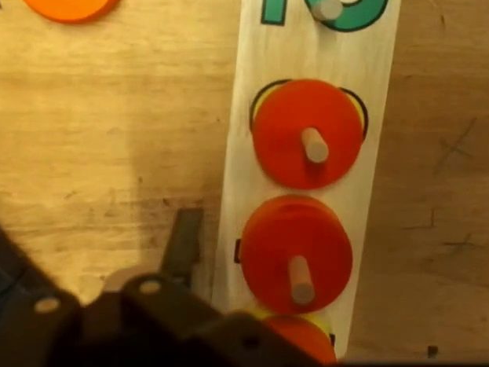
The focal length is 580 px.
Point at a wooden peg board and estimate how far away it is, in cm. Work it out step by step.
Position in the image: (352, 56)
Edges: (232, 95), (384, 114)
Size in the image = √((384 - 232)² + (114 - 95)²) = 153 px
Actual size ≈ 5.3 cm
Depth = focal length × actual size / size in the image = 580 × 5.3 / 153 = 20.1 cm
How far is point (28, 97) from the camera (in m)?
0.207
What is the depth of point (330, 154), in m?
0.192
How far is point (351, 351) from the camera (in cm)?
23.4
